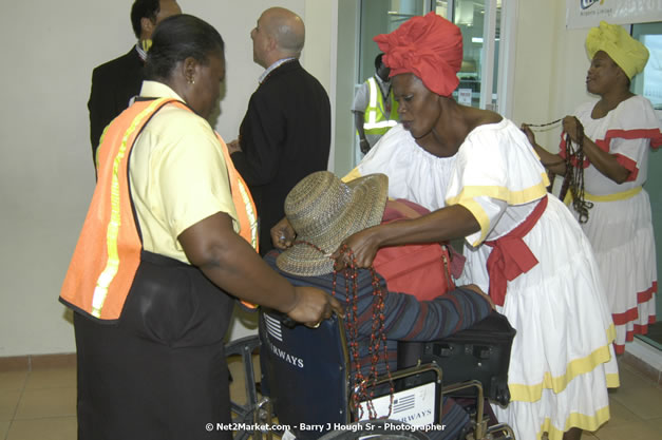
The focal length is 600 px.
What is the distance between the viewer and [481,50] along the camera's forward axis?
4.39 metres

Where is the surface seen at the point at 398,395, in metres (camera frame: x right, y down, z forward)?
(0.19, 0.49, 1.68)

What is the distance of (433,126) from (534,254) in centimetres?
54

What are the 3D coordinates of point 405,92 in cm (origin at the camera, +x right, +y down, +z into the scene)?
(24, -41, 193)

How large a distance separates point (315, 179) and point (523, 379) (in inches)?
37.8

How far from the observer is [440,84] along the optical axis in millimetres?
1859

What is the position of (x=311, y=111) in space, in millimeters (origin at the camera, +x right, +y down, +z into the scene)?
(-95, -545, 3010)

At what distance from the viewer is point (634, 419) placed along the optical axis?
10.2 feet

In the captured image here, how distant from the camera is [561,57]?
427 cm

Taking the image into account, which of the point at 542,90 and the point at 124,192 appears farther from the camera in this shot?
the point at 542,90

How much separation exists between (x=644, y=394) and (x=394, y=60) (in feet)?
8.66

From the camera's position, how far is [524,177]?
1.84m

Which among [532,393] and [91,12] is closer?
[532,393]

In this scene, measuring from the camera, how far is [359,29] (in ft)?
16.4

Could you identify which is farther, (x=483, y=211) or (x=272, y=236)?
(x=272, y=236)

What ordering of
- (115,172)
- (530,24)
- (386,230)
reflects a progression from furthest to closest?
(530,24)
(386,230)
(115,172)

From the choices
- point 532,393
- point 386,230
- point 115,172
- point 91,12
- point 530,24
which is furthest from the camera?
point 530,24

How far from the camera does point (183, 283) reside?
1448 millimetres

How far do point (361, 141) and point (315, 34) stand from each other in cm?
149

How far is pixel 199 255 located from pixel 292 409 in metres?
0.64

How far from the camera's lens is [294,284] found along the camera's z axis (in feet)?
5.45

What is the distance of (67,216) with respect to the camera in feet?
11.5

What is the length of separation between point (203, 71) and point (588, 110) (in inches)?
108
